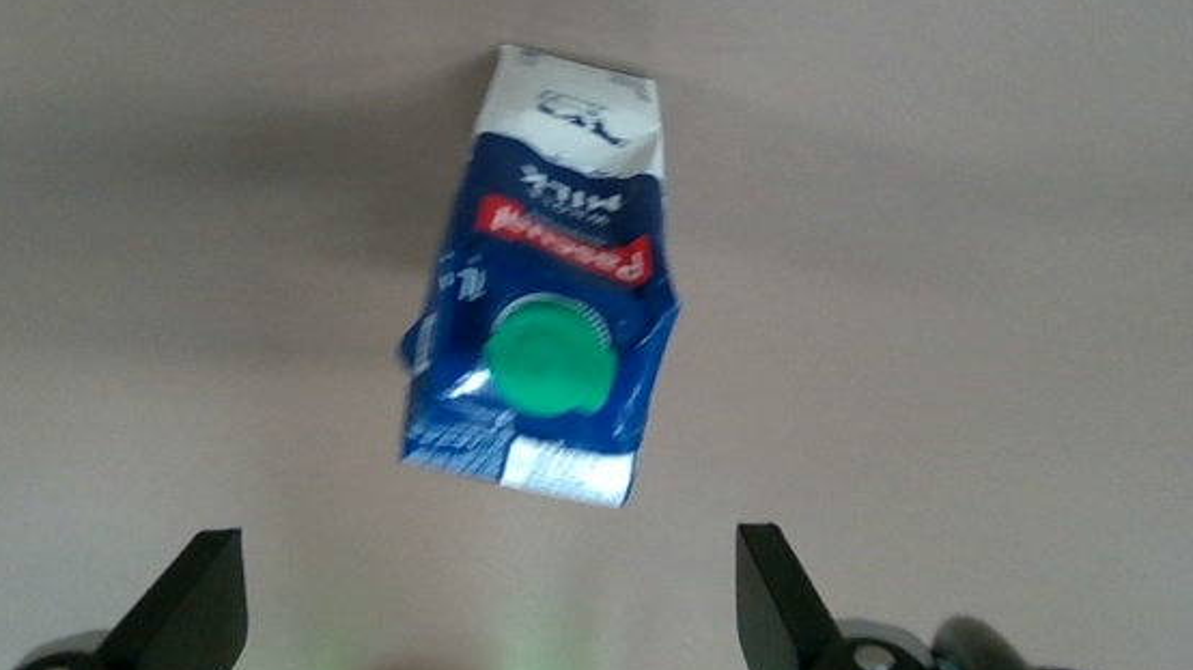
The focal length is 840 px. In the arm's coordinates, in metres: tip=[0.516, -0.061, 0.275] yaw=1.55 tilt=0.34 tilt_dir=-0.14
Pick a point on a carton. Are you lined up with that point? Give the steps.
Carton: at (543, 287)
Going straight down, the gripper lands at: (514, 335)
Offset right in the image ≈ 0.007 m
Offset up in the image ≈ 0.008 m
Image right, in the arm's axes = (cos(yaw), sin(yaw)) = (cos(1.55), sin(1.55)) = (0.021, 1.000)
Image up, in the arm's axes = (-sin(yaw), cos(yaw)) = (-1.000, 0.021)
Move = offset right × image right + offset up × image up = 0.007 × (0.021, 1.000) + 0.008 × (-1.000, 0.021) = (-0.008, 0.007) m
Goal = tip + move = (0.516, -0.061) + (-0.008, 0.007) = (0.508, -0.054) m
Length of the move = √((-0.008)² + 0.007²) = 0.011 m
Lined up (within 0.02 m)? 0.011 < 0.02, so yes
